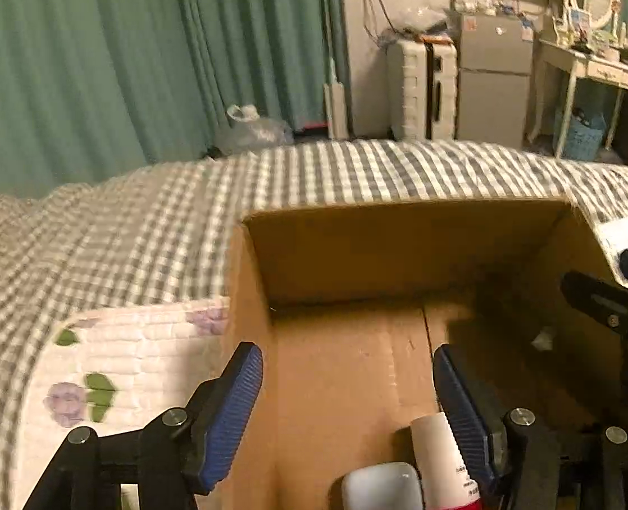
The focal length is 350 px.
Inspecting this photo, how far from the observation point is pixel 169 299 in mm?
297

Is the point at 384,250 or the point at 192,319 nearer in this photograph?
the point at 384,250

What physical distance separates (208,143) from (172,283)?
199.1 cm

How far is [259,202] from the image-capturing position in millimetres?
368

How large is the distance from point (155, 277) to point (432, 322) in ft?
0.846

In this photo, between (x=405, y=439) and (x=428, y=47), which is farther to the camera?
(x=428, y=47)

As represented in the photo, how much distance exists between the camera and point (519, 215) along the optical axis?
19.5 centimetres

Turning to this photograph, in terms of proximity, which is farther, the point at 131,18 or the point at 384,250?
the point at 131,18

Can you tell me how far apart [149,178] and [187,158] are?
1486mm

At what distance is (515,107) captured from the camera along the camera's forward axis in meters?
1.482

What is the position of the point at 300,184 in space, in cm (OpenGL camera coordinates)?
(-1.6, 7.8, -37.6)

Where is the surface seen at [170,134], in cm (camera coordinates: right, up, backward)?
(-75.0, 61.7, -160.2)

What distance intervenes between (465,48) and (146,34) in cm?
152.6

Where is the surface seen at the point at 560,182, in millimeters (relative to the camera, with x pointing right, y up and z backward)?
(302, 92, -341)

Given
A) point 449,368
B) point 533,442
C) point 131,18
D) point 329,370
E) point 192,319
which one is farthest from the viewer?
point 131,18

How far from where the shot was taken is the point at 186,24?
161.5cm

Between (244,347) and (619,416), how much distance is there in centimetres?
21.1

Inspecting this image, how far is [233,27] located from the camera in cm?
169.7

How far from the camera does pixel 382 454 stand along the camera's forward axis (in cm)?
20.0

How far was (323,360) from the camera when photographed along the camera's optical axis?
0.246m

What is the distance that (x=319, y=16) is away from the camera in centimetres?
165.7

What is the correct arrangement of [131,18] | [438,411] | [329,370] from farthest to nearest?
[131,18], [329,370], [438,411]

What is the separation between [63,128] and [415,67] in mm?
1475
